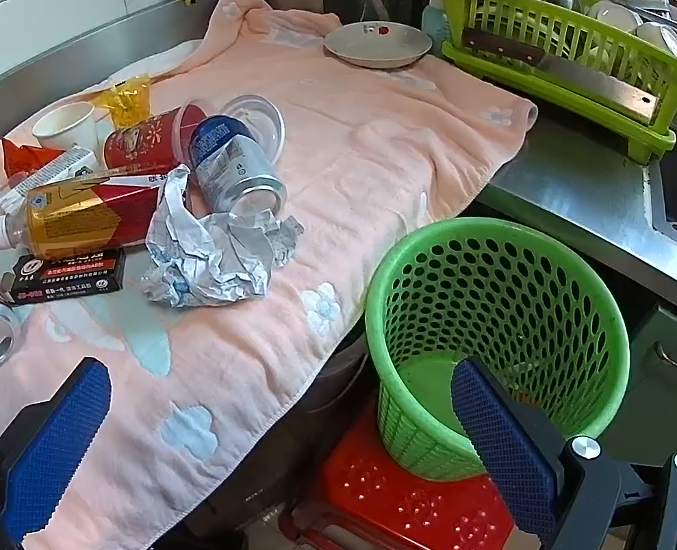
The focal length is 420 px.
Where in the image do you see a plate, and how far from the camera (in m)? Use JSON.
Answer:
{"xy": [378, 44], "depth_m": 0.663}

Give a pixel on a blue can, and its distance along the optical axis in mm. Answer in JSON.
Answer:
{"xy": [233, 170], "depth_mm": 330}

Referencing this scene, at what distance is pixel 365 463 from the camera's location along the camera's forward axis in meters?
0.52

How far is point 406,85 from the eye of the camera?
561 mm

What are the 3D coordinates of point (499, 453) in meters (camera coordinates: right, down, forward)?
(0.039, 0.042, 0.088)

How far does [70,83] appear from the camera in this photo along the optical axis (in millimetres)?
496

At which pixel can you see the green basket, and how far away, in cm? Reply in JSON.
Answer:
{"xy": [496, 317], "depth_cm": 52.6}

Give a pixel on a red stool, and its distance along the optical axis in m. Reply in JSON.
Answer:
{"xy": [405, 505], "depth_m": 0.482}

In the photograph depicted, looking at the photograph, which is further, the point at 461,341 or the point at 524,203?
the point at 461,341

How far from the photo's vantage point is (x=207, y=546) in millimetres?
665

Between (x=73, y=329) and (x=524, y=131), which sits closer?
(x=73, y=329)

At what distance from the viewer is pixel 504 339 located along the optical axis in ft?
1.78

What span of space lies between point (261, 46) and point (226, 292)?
58.5 centimetres

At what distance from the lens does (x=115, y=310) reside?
0.31m

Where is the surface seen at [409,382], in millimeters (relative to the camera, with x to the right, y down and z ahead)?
(105, 154, 591)

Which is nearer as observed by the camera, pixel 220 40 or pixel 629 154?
pixel 629 154

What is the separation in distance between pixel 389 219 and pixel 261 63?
0.40m

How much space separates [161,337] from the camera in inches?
11.78

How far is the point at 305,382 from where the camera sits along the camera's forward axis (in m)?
0.33

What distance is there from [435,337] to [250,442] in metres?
0.34

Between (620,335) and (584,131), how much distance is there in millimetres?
352
